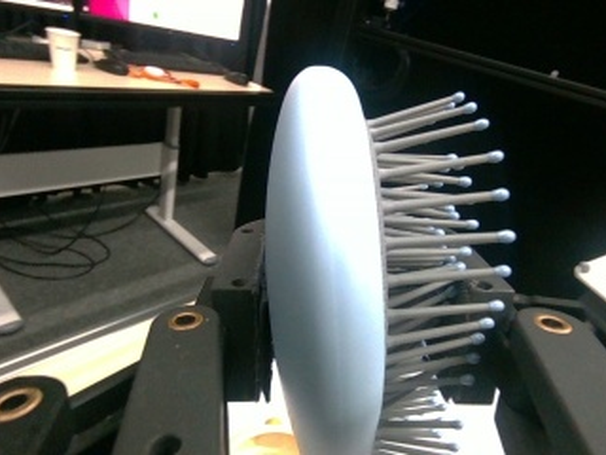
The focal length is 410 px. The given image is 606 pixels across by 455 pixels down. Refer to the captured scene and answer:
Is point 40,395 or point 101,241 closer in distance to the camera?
point 40,395

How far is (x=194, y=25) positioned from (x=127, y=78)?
1.675 feet

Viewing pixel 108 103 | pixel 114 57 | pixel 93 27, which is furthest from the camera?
pixel 93 27

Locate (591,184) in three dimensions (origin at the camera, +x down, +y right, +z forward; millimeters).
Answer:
(-110, 743, 1043)

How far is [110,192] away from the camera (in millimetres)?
2003

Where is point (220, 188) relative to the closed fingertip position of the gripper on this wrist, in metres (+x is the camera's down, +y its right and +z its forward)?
(-0.226, -0.478, 2.213)

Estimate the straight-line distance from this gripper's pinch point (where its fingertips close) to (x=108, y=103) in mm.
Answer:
1004

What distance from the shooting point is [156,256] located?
1.66 m

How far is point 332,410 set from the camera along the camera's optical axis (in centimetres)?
6.9

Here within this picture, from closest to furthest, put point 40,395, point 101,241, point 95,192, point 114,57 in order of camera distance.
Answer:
point 40,395
point 114,57
point 101,241
point 95,192

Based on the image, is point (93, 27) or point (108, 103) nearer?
point (108, 103)

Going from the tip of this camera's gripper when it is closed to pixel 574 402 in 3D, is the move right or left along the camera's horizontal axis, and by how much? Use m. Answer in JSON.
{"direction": "right", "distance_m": 0.026}

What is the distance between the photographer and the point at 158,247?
171.9 cm

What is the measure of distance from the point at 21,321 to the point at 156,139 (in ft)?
2.83

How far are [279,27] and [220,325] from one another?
159.3 centimetres

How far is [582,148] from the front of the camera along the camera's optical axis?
1042 mm

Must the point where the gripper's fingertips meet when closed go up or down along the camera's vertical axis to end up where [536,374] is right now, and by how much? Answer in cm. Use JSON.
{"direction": "down", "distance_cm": 1.7}

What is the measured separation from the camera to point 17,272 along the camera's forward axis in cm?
141.8

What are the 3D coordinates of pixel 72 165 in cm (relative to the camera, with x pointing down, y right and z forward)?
(-22.4, -83.9, 148.9)

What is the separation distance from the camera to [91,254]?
5.201 ft

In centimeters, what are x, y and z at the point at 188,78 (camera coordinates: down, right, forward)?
(-46.9, -36.1, 128.9)

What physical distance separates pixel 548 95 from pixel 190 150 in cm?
168.8

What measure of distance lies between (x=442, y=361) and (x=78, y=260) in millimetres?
1700

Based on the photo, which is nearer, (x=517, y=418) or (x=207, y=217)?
(x=517, y=418)

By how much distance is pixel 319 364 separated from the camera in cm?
6.8

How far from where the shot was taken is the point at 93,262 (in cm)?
154.5

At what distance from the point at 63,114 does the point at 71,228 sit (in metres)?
0.47
